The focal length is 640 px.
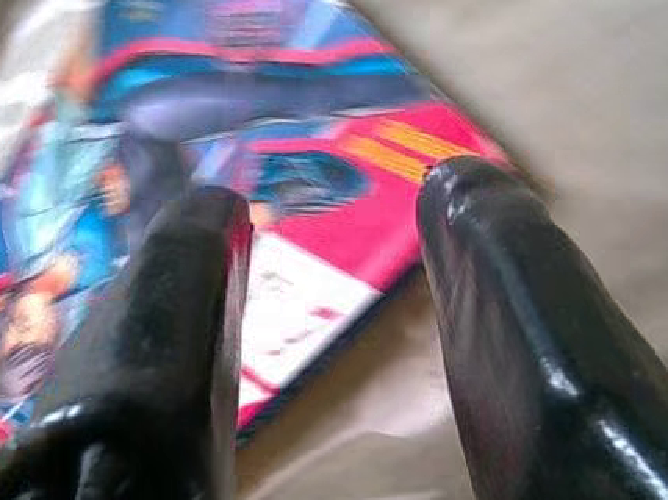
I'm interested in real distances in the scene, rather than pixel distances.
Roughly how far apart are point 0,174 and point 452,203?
0.239m

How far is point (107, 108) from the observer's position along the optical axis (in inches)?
9.31

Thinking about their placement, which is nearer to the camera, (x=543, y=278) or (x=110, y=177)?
(x=543, y=278)

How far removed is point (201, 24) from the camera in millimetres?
217

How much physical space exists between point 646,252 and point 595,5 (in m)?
0.064

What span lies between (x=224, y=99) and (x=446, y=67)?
0.252ft

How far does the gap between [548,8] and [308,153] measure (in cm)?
7.8

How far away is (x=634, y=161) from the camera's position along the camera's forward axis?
0.512ft

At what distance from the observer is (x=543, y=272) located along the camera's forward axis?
66 millimetres

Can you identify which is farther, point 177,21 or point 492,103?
point 177,21

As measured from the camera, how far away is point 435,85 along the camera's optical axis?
181mm

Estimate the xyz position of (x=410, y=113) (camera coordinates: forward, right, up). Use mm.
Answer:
(183, 22, 40)

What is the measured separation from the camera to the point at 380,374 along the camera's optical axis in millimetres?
180

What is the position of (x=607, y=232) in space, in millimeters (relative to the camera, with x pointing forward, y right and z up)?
(161, 70, 5)

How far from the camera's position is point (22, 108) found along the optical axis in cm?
26.0

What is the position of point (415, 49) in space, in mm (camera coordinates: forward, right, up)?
(182, 23, 58)

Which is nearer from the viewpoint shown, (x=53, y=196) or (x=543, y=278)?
(x=543, y=278)

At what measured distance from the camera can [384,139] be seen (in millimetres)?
185

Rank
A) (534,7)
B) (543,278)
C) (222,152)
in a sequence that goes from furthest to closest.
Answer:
1. (222,152)
2. (534,7)
3. (543,278)

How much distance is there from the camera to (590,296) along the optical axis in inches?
2.55

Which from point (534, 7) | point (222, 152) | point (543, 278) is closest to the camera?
point (543, 278)

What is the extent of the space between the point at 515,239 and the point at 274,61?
5.90 inches

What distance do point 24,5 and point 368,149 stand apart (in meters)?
0.177
